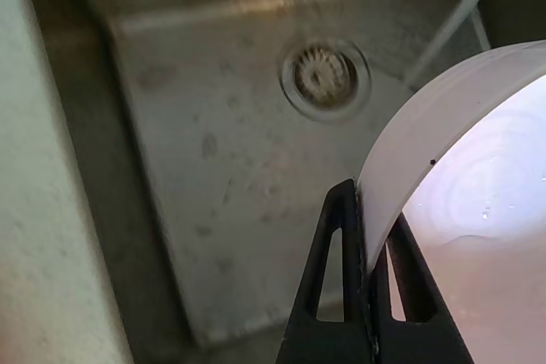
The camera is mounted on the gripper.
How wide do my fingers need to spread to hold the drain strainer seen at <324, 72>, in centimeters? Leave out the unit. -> 11.5
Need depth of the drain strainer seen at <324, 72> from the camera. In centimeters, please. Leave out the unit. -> 52.3
